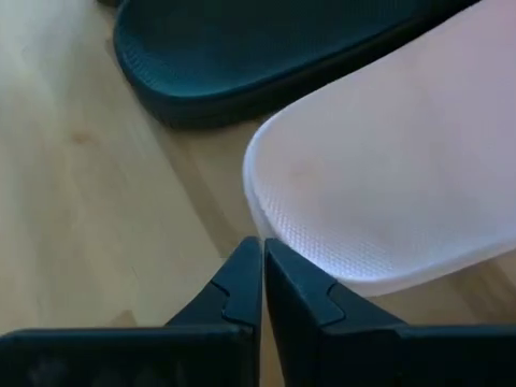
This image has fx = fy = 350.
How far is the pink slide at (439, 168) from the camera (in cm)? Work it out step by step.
Real size ≈ 9.3 cm
Edges: (397, 50), (473, 263)
Apparent size = √((473 − 397)² + (263 − 50)²) = 226 px
Distance from the camera = focal length × real size / apparent size = 350 × 9.3 / 226 = 14.4 cm
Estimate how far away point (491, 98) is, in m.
0.141
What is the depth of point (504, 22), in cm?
15.0
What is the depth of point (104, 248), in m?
0.156
